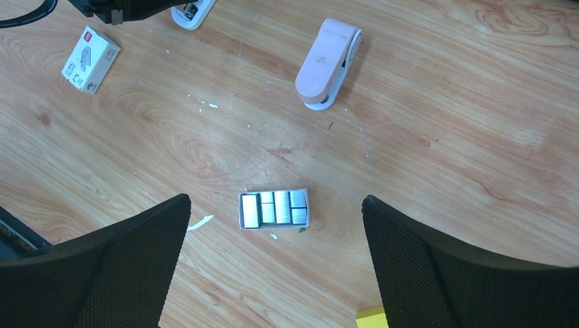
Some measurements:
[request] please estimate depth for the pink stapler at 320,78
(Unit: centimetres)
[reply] The depth is 19.7 centimetres.
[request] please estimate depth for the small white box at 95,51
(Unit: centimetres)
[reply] The depth is 27.1 centimetres.
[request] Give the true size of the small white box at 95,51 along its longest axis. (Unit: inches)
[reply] Roughly 2.2 inches.
